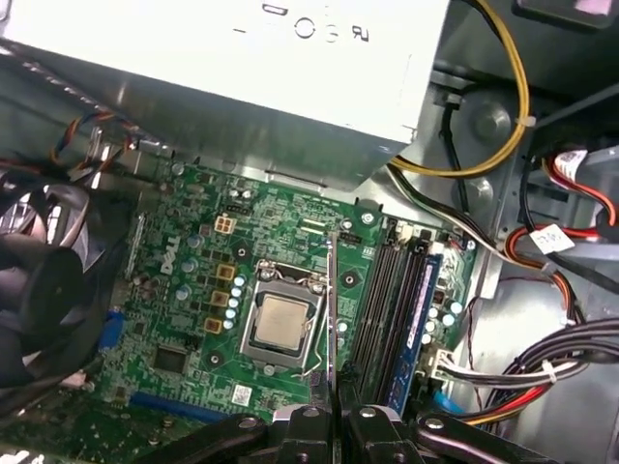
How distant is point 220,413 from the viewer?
25.2cm

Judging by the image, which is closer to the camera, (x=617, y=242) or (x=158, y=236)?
(x=617, y=242)

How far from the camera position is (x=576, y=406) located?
0.29 metres

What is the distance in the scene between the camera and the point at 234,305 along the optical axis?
0.828 feet

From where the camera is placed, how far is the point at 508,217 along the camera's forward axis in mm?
267

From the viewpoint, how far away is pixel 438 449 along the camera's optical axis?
3.83 inches

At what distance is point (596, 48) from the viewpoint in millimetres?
201

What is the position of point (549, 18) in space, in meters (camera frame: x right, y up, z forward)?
(0.079, 0.072, 0.124)

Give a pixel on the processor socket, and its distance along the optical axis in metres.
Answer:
(279, 324), 0.254 metres

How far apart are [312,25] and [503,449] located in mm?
128

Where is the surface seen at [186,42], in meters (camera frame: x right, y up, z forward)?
(-0.037, 0.060, 0.117)

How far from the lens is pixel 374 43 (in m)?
0.12

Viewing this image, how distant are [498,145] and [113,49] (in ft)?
0.82

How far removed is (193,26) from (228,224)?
0.477ft

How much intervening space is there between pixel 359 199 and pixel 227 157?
0.310 feet

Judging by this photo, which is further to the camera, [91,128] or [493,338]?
[493,338]

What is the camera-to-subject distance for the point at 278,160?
0.721 feet

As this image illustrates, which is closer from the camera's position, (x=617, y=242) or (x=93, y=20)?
(x=93, y=20)
